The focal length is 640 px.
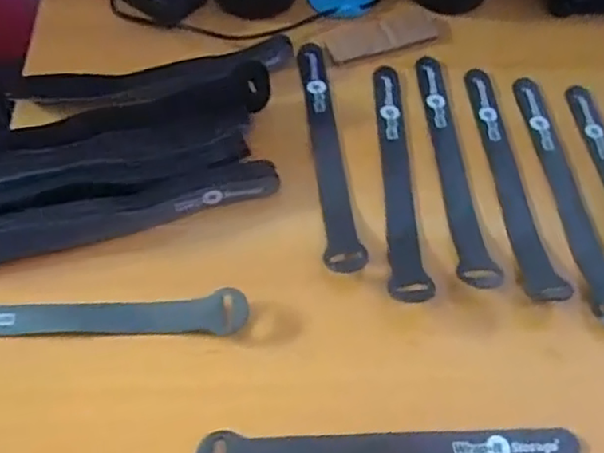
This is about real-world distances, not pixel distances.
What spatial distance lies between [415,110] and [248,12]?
0.169 m

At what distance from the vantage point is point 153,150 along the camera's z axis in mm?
422

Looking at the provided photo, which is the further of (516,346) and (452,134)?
(452,134)

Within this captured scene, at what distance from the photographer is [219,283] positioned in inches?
15.33

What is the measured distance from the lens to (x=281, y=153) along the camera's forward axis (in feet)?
1.465

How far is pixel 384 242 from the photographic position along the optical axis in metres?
0.405

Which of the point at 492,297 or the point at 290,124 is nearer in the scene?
the point at 492,297

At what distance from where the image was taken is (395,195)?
42.9 cm

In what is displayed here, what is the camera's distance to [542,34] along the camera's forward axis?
1.879 ft

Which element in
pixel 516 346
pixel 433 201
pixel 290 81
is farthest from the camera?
pixel 290 81

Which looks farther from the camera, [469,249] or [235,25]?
[235,25]

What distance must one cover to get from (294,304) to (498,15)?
1.188 ft

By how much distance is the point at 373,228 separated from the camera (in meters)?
0.412

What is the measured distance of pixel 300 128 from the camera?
0.460 m

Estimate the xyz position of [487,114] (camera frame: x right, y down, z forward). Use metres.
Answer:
(0.138, -0.084, 0.472)

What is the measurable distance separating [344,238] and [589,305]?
15.3 cm

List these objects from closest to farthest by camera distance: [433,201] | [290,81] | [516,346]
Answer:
[516,346], [433,201], [290,81]

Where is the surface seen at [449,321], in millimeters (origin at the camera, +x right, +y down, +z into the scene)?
(88, 57, 376)

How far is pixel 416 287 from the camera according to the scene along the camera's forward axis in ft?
1.213

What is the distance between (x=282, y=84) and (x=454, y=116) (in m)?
0.131

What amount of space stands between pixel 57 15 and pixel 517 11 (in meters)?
0.402

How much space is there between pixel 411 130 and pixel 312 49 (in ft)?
0.363

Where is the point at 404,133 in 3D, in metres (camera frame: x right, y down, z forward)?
(0.075, -0.067, 0.460)
